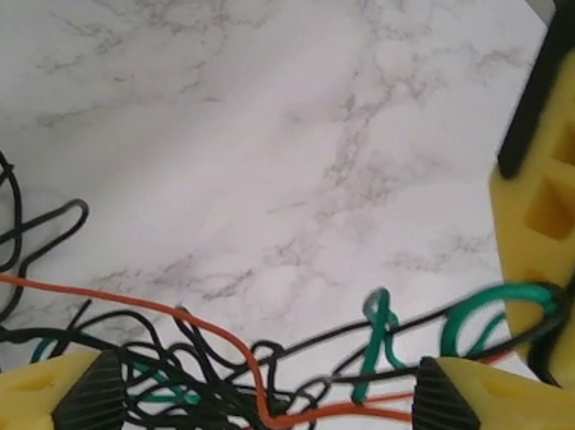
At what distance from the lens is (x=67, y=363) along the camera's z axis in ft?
0.277

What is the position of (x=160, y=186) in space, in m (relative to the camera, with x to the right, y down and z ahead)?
(-0.058, -0.013, 0.270)

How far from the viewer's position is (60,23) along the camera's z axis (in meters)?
0.275

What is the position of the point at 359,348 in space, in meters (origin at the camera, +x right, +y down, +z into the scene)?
(0.035, 0.065, 0.294)

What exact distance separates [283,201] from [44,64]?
0.131 metres

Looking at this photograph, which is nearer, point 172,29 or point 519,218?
point 519,218

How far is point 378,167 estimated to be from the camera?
14.02 inches

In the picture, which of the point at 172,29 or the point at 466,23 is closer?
the point at 172,29

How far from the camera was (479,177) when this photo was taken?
40.9cm

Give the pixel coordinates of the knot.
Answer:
(192, 403)

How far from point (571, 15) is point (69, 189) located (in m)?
0.199

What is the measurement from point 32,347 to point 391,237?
200 mm

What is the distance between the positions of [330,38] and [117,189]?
0.630 feet

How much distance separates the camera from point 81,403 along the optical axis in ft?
0.260

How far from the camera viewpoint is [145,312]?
24.2 centimetres

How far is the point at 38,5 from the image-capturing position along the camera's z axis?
10.74 inches

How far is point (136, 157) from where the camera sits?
0.269 meters

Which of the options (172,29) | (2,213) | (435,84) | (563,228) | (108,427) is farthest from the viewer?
(435,84)
